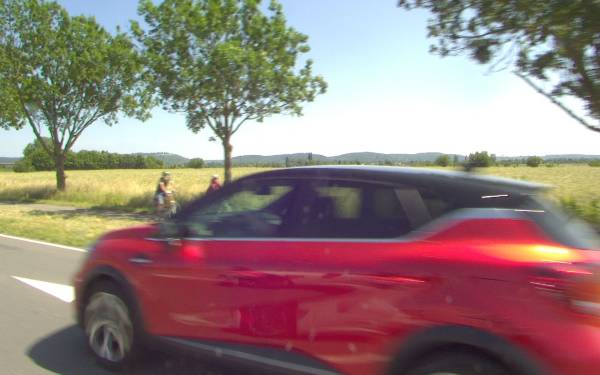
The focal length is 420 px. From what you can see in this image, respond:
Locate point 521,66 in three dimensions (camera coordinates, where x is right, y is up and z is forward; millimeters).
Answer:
(6856, 3608, 13052)

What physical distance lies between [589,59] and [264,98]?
1179 cm

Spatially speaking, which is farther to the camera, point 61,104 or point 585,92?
point 61,104

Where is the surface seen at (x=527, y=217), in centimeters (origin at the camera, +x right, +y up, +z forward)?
(109, -14, 205)

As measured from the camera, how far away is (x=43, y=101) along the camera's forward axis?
2543 centimetres

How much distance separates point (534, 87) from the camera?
1261cm

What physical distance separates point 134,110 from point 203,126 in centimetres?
822

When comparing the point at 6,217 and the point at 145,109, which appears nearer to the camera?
the point at 6,217

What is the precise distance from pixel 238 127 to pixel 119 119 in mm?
16529

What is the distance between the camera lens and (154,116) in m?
28.2

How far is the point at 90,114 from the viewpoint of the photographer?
24061mm

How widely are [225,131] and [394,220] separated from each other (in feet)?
54.9

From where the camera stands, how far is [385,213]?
2376 mm

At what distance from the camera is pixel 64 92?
984 inches

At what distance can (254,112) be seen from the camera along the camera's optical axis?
20.9 meters

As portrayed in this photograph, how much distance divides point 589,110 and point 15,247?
1475 cm

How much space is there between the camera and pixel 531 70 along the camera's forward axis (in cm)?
1251

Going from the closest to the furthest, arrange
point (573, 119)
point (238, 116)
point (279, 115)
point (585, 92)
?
point (585, 92)
point (573, 119)
point (279, 115)
point (238, 116)

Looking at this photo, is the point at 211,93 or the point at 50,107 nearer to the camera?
the point at 211,93

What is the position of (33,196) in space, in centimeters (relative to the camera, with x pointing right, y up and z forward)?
(-1750, -52, 2729)

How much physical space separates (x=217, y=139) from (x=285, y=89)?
12.4ft

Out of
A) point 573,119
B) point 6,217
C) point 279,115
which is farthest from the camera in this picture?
point 279,115

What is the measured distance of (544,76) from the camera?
41.3 ft
